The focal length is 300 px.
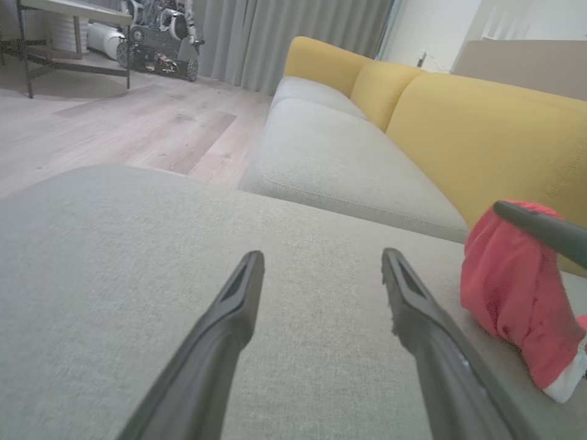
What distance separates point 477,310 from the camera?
11.25 inches

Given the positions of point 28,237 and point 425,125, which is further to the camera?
point 425,125

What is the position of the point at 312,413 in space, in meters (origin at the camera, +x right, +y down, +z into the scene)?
(0.012, 0.129, 0.192)

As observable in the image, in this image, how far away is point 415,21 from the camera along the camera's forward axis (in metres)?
2.390

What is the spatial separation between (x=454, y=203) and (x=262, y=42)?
3.259 m

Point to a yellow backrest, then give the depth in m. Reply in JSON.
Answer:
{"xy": [511, 140], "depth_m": 0.686}

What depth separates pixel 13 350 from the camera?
7.53 inches

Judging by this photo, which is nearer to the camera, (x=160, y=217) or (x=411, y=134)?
(x=160, y=217)

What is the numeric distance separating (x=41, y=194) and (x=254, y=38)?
3.579 meters

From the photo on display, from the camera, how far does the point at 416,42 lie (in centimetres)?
228.1

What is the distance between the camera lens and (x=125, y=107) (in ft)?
5.966

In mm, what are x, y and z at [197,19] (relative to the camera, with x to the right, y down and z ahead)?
(-1003, -2102, 3264)

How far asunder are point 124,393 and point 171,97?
8.154ft

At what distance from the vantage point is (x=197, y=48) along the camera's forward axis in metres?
3.023

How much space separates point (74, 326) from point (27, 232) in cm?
13.4

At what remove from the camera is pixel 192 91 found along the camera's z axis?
2.697 meters

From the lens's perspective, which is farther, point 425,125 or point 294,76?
point 294,76

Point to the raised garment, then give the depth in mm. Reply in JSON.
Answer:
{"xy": [511, 287], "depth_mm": 259}

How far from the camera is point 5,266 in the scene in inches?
9.74
